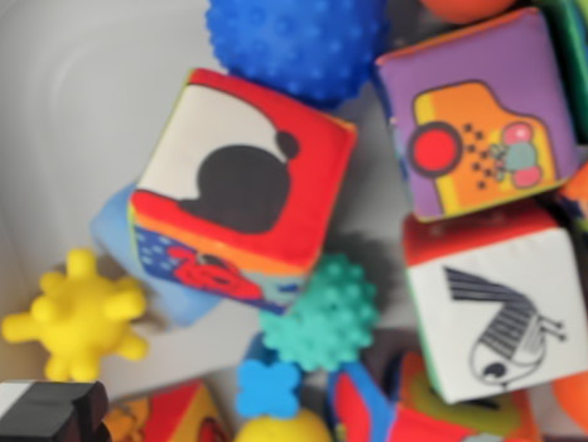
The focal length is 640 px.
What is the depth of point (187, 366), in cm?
41.0
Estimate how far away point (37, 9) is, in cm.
34.5
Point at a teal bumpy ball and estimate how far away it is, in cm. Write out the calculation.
Location: (323, 332)
Opposite edges: (282, 360), (368, 282)
Apparent span = sqrt((368 - 282)^2 + (360 - 282)^2) = 116 px
Real span ≈ 6.4 cm
Distance = focal length * real span / apparent span = 640 * 6.4 / 116 = 35.3 cm
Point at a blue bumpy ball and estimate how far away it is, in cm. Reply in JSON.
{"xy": [298, 24], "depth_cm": 27.5}
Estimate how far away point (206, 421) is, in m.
0.387
